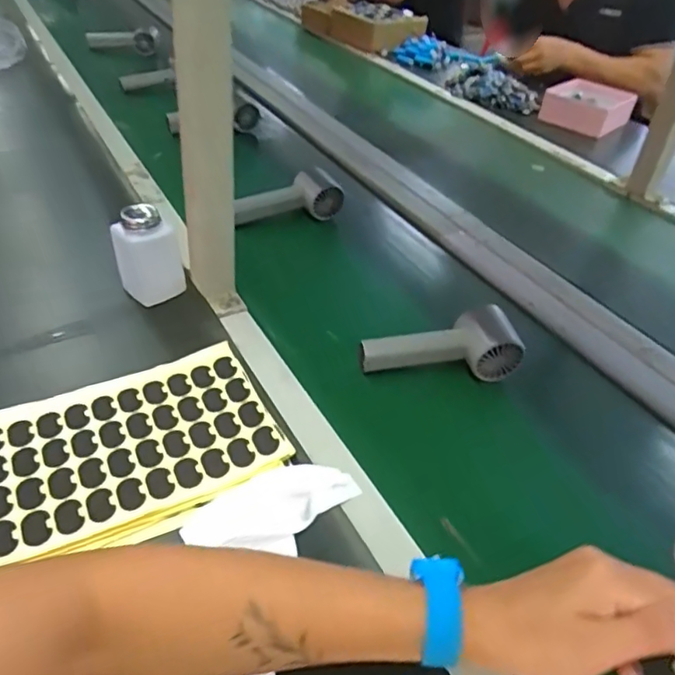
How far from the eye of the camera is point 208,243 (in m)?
0.620

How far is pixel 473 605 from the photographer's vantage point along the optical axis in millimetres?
317

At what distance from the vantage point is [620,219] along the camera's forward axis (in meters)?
0.961

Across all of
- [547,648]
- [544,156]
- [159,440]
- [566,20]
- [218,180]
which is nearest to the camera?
[547,648]

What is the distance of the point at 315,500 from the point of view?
443mm

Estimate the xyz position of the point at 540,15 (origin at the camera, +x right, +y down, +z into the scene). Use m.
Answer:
(0.578, -0.914, 1.658)

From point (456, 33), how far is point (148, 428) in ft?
7.645

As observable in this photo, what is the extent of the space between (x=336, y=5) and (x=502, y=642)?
5.592 feet

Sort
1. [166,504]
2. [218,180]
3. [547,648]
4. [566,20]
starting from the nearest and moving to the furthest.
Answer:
[547,648] < [166,504] < [218,180] < [566,20]

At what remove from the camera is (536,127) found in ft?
4.114

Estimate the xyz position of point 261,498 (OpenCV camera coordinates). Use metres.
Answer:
(-0.057, 0.121, 0.438)

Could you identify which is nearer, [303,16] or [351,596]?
[351,596]

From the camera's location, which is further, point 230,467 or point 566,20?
point 566,20

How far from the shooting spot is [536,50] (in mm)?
1430

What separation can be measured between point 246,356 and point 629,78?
4.279 feet

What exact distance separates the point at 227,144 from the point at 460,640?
44.1 cm

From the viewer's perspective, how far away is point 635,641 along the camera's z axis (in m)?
0.282

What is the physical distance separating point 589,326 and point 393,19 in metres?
1.271

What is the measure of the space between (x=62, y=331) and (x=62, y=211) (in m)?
0.619

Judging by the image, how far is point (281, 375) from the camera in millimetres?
567

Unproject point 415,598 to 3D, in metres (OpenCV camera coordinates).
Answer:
(0.043, 0.143, 0.320)

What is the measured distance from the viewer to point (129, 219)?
0.585 m
